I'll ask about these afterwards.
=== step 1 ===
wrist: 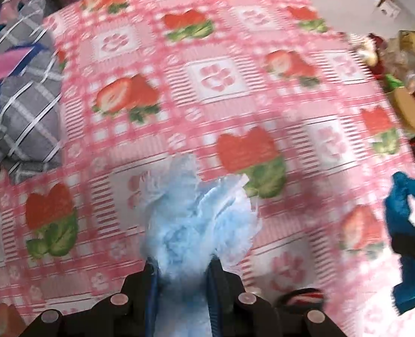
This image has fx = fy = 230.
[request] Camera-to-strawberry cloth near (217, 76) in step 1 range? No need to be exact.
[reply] 29 cm
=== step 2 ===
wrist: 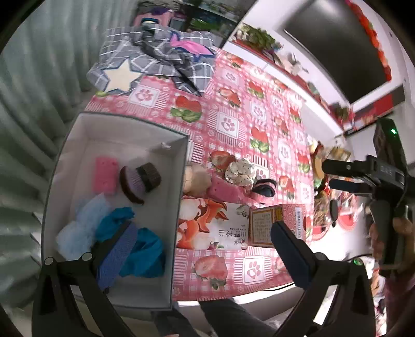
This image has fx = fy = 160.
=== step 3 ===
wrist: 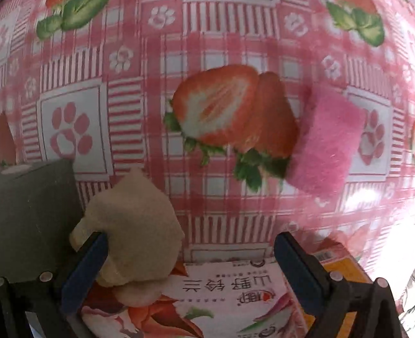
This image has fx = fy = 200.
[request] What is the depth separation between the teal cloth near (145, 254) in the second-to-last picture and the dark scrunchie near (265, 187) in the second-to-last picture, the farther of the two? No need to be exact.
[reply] 18 cm
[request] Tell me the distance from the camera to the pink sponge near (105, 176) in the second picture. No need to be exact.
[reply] 25 cm
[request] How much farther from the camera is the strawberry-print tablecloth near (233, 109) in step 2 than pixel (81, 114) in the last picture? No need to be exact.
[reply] 34 cm
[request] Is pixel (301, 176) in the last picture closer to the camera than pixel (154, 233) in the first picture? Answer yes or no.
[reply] no
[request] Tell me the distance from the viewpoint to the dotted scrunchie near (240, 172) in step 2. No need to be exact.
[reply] 36 cm
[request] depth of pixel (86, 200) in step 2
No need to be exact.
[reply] 24 cm
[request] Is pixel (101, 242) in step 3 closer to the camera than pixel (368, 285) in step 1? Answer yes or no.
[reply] yes
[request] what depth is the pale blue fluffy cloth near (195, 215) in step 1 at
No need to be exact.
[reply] 10 cm
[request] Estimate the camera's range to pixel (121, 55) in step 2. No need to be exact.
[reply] 31 cm
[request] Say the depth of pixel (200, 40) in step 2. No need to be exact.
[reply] 42 cm
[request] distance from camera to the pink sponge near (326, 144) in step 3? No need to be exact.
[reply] 12 cm
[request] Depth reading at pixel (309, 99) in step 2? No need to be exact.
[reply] 177 cm
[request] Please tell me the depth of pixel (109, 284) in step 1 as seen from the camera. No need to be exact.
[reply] 20 cm
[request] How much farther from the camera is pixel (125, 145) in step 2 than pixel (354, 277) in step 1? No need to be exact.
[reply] 8 cm
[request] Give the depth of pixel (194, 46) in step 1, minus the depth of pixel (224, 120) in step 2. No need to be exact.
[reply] -12 cm
